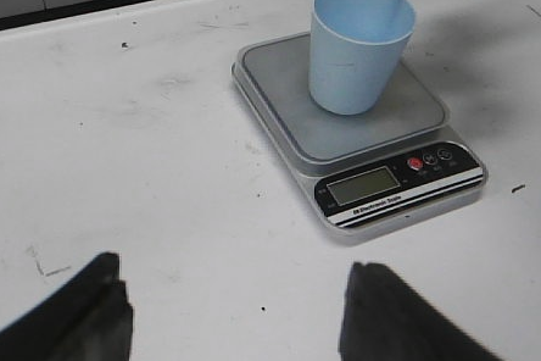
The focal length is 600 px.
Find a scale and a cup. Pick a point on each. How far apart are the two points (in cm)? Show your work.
Scale: at (377, 171), depth ≈ 46.3 cm
Cup: at (363, 21), depth ≈ 46.5 cm
Offset in the image plane ≈ 11.7 cm
Depth offset = 46.5 − 46.3 = 0.2 cm
Distance = √(offset in the image plane² + depth offset²) = √(11.7² + 0.2²) = 11.7 cm
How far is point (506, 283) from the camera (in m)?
0.431
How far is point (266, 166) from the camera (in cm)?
48.8
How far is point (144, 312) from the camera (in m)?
0.398
